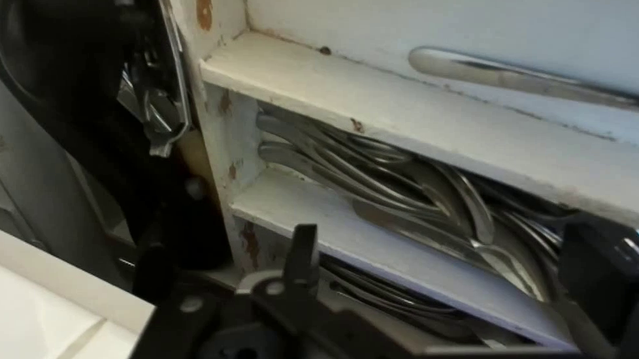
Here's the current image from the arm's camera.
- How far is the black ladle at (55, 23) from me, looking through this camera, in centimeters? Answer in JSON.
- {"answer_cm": 17.9}
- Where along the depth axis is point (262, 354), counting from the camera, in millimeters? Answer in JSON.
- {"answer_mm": 117}
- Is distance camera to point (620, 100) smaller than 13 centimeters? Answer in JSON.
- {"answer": false}
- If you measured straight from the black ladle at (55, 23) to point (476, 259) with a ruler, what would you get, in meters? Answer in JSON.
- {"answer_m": 0.192}
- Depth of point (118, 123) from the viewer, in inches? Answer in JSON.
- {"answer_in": 9.4}
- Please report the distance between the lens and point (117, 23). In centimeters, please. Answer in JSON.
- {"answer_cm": 19.4}
